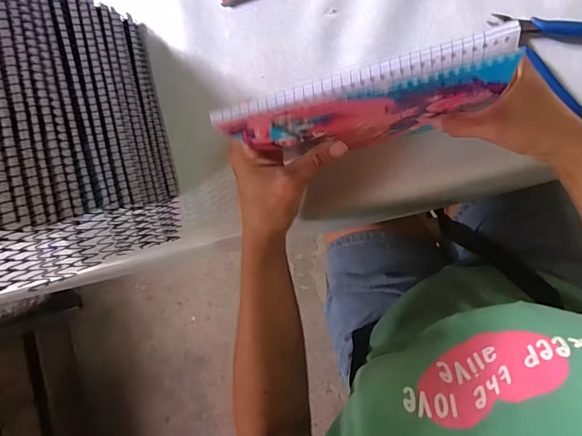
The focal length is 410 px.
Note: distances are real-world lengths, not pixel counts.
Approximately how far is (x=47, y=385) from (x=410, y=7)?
1.507 metres

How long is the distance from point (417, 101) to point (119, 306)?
132.0cm

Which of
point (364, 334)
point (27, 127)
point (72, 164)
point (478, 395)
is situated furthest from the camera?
point (364, 334)

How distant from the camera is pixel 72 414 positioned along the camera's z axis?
1.414 m

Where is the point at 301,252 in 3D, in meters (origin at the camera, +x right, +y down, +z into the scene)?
(0.042, 0.103, 1.237)

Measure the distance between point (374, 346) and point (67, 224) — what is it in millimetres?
332

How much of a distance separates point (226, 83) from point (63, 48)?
137mm

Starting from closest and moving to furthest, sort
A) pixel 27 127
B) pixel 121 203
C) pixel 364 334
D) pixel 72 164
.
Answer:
pixel 27 127 → pixel 72 164 → pixel 121 203 → pixel 364 334

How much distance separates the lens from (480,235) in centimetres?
49.4

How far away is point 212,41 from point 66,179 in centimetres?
20.4

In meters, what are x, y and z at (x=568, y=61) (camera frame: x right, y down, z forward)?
(0.249, -0.140, 0.321)

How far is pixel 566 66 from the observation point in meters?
0.323

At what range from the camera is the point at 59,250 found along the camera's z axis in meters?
0.310

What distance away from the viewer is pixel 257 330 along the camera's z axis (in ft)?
1.206

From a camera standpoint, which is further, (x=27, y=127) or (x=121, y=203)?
(x=121, y=203)

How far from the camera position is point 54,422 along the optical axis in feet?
4.575

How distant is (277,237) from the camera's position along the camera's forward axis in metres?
0.352

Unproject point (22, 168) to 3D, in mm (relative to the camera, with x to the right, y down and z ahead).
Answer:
(-170, -34, 295)

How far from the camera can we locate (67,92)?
35.1cm

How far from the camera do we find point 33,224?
0.965ft

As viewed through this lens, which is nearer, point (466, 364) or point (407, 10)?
point (466, 364)

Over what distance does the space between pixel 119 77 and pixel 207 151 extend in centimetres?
10.2
